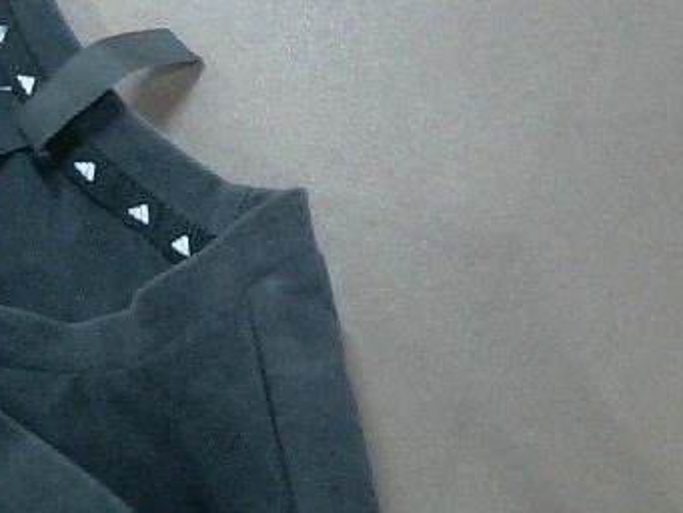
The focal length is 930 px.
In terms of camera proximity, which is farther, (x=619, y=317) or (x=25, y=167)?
(x=25, y=167)

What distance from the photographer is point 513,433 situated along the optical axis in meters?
0.21

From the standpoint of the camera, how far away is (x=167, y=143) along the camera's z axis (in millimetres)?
241

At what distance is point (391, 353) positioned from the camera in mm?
220

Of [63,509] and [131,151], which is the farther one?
[131,151]

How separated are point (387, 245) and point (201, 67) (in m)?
0.07

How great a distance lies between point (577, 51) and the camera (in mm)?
244

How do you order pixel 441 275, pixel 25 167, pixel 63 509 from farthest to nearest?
1. pixel 25 167
2. pixel 441 275
3. pixel 63 509

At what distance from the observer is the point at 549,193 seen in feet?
0.76

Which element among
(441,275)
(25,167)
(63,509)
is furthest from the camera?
(25,167)

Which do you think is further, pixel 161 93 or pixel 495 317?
pixel 161 93

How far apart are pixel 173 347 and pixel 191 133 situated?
6.3 centimetres

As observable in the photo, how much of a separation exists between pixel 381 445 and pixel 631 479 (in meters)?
0.06

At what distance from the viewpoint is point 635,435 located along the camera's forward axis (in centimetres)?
20.8

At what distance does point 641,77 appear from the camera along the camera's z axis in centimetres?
23.9

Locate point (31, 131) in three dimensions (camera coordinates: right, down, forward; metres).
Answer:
(-0.086, -0.035, 0.252)

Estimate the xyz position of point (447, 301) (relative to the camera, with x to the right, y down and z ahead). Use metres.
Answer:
(0.025, 0.011, 0.224)

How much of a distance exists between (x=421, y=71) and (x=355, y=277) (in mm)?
59

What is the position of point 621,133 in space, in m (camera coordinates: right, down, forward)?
(0.068, -0.030, 0.234)

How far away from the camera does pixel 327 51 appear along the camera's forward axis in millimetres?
252

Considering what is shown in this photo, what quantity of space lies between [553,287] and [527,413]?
0.03 meters

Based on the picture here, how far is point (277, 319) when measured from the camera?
0.700ft

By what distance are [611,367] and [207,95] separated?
0.12 metres
